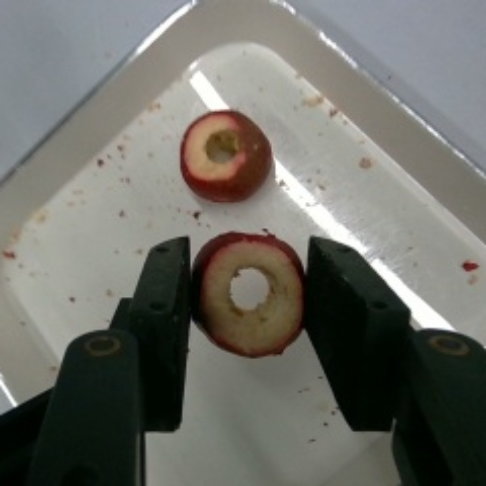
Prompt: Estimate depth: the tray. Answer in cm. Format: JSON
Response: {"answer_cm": 13.7}

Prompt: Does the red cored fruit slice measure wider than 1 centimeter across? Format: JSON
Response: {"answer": true}

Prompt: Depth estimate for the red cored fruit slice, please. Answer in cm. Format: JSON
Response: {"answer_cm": 8.6}

